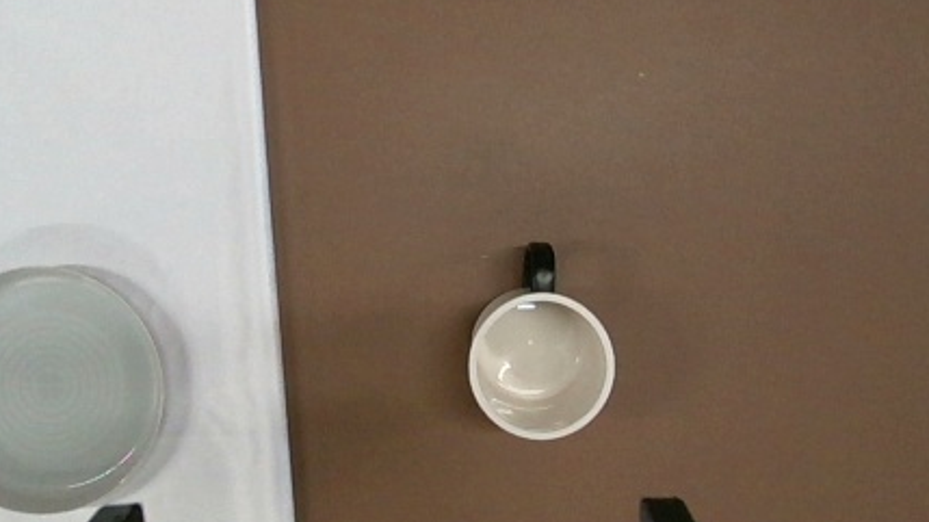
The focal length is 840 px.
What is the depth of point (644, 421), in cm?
62.2
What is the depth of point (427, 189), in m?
0.623
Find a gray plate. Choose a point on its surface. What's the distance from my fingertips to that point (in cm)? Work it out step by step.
Where the fingertips would meet: at (394, 516), depth ≈ 16.4 cm
Gray plate: at (44, 386), depth ≈ 62.4 cm
Forward = object depth − fingertip depth = 62.4 − 16.4 = 46.0 cm
Right of the fingertips ≈ -29.3 cm
Down from the fingertips ≈ 7.2 cm
Straight-line distance = √(forward² + right² + down²) = √(46.0² + (-29.3)² + 7.2²) = 55.0 cm
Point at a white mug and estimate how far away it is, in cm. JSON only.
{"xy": [542, 367], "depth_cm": 61.9}
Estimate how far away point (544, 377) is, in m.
0.619
